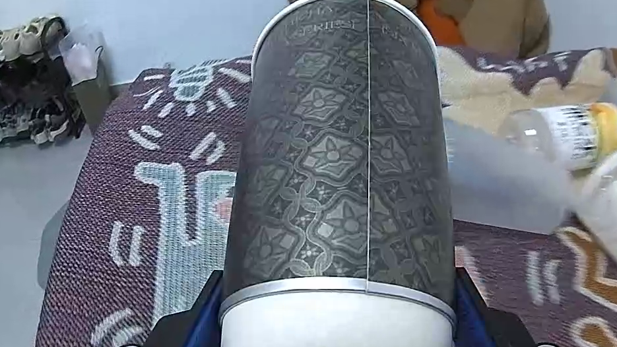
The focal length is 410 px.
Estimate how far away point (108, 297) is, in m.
0.23
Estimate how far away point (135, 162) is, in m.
0.32
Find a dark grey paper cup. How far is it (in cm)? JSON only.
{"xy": [338, 270], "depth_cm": 9.3}
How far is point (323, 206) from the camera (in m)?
0.10
